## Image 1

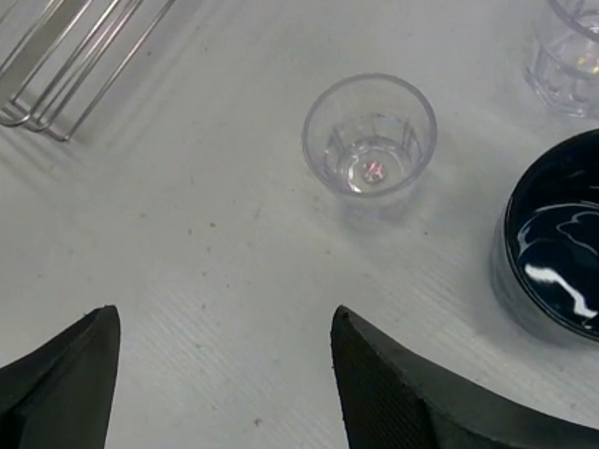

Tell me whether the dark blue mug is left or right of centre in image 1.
right
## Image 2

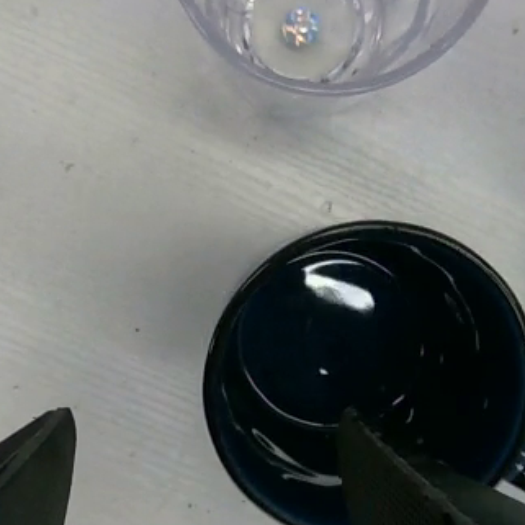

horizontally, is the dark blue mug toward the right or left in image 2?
right
